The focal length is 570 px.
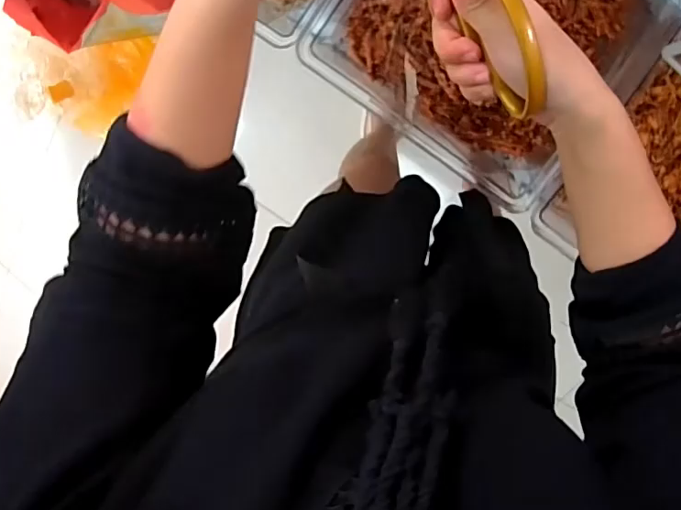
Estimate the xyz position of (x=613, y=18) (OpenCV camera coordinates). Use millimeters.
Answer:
(293, -242, 512)

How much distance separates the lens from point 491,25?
0.26m

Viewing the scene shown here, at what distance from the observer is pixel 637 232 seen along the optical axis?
30.7cm

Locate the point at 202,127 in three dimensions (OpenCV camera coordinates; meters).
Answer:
(-0.071, -0.064, 0.279)

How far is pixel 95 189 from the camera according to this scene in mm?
285

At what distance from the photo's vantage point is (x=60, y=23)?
3.069 feet

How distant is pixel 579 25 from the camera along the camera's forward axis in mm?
521

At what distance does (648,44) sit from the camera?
0.49 m

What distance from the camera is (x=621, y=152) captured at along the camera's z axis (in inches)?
11.12

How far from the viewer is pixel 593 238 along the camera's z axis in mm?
329

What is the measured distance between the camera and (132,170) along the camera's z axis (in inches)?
10.71
